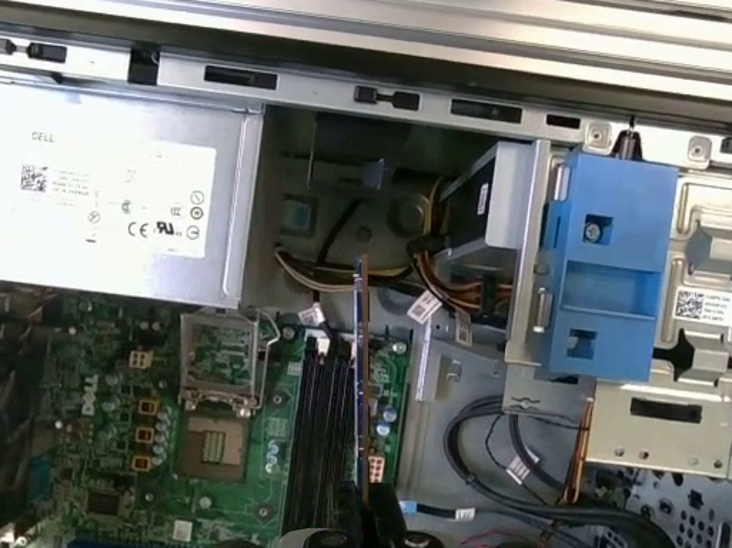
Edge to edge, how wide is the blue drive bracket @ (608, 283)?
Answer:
Approx. 4.6 cm
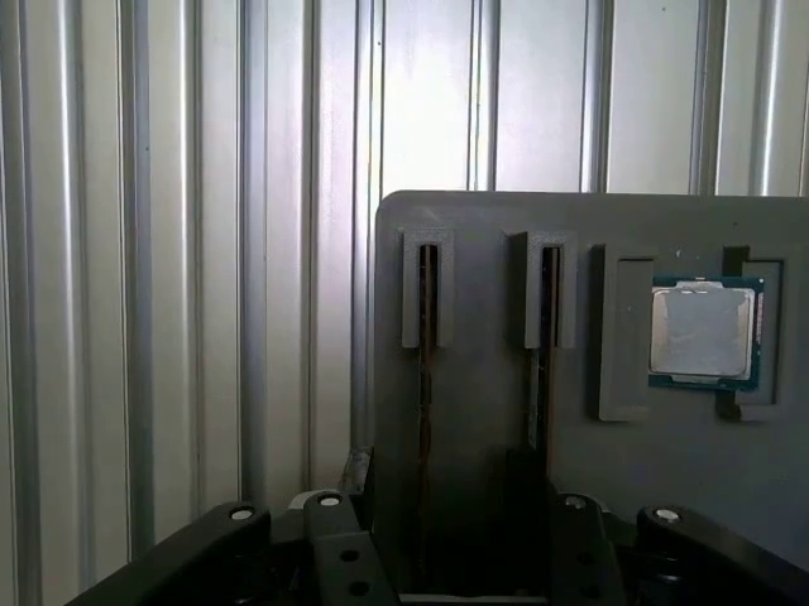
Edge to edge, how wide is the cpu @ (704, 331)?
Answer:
Approx. 3.4 cm
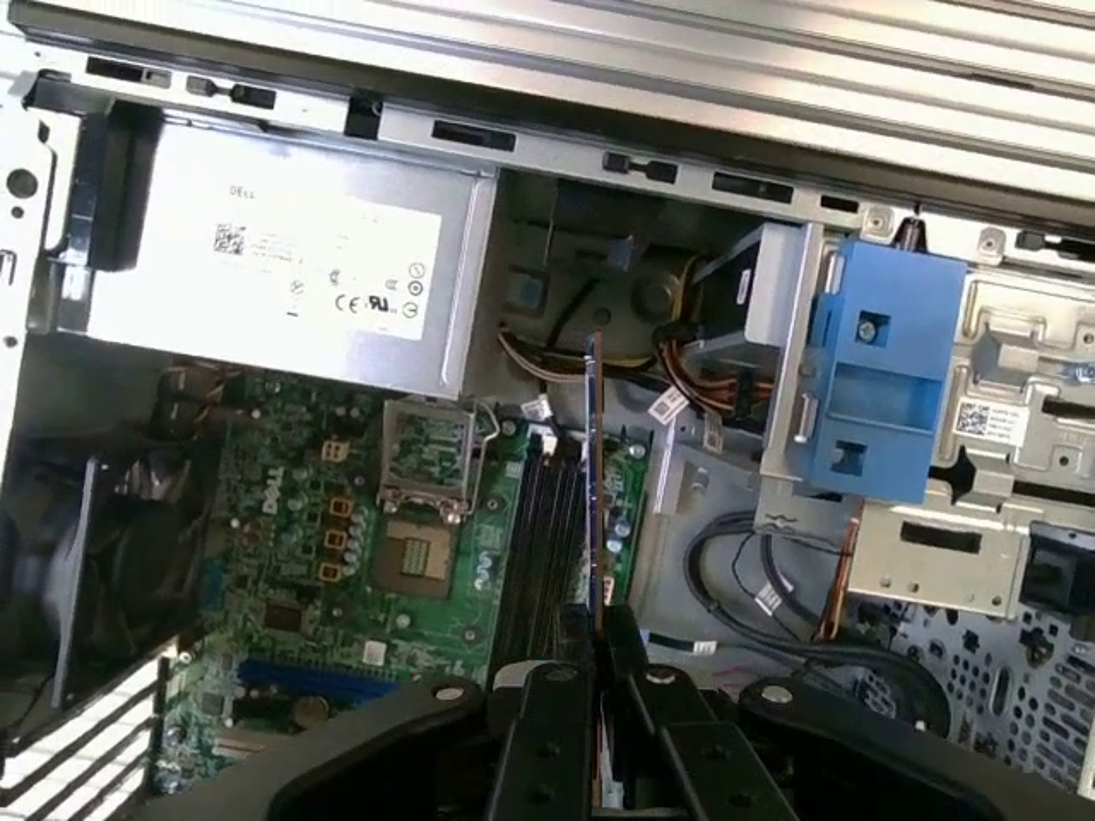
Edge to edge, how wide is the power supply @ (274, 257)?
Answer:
Approx. 7.5 cm
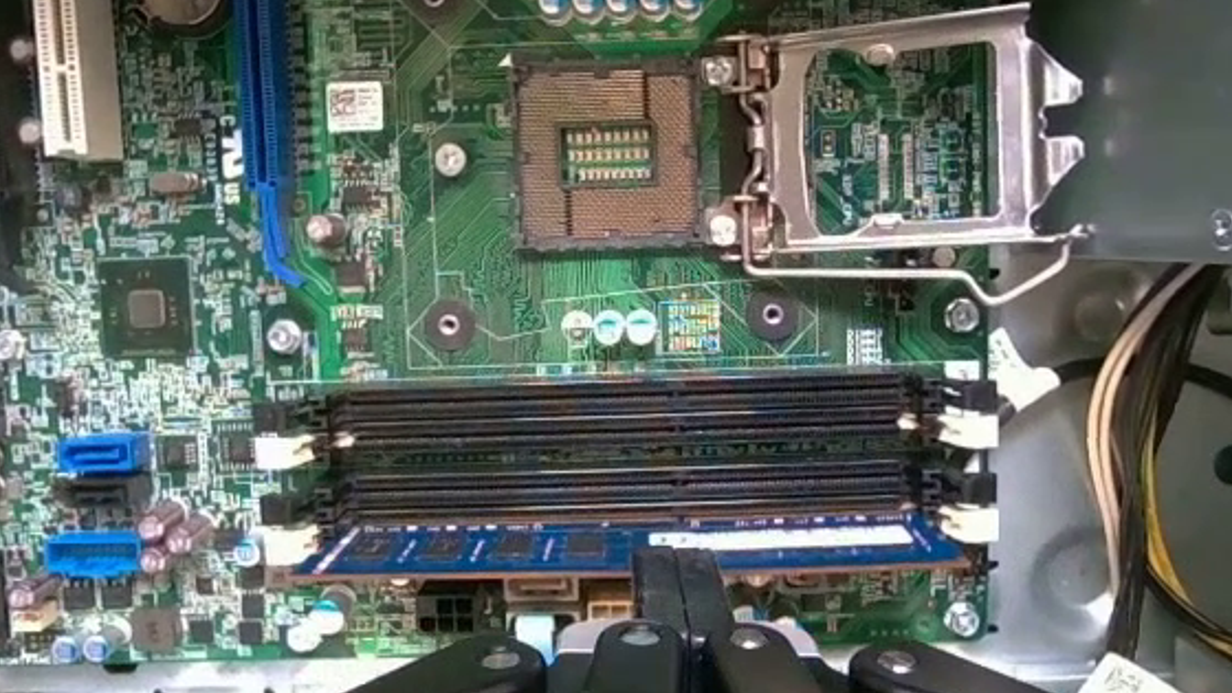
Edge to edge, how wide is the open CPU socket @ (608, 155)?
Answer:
Approx. 4.0 cm
